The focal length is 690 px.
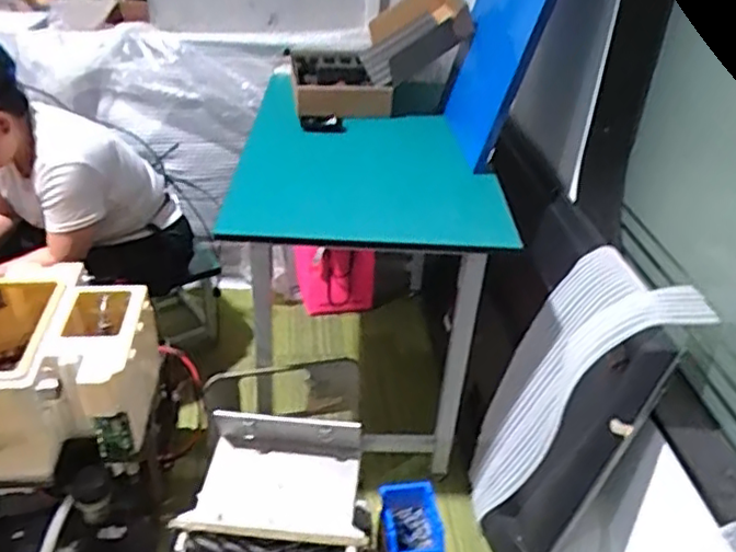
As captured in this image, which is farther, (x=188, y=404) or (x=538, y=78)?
(x=188, y=404)

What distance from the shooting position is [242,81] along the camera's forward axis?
1963 mm

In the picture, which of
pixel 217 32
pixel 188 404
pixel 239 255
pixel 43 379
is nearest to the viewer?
pixel 43 379

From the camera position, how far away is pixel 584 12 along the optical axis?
1436 mm

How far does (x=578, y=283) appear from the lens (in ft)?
4.599

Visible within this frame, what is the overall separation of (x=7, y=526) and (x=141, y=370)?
47.9 centimetres

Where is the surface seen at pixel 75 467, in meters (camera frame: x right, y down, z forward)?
(-0.554, 0.361, 1.303)

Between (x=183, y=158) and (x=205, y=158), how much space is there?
0.319ft

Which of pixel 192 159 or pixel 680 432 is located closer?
pixel 680 432

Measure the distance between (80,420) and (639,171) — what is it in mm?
1228

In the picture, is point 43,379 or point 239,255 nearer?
point 43,379

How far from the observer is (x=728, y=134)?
142.5cm

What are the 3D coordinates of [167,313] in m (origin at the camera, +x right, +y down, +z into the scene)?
(-0.646, 0.121, 2.214)

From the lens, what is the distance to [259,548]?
112.2 cm

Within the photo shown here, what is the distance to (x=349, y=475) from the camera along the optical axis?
1.229 m

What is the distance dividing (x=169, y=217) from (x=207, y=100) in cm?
38.2

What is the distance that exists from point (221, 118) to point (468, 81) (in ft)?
2.493

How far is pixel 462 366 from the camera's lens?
1536mm

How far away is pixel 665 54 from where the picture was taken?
4.557ft

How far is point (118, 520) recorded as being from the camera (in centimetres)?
146.4

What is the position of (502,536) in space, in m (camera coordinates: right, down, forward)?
(0.294, 0.570, 1.510)

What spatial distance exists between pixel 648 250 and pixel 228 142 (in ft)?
4.344

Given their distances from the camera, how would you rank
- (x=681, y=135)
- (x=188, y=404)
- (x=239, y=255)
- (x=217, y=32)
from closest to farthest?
(x=681, y=135) < (x=188, y=404) < (x=217, y=32) < (x=239, y=255)
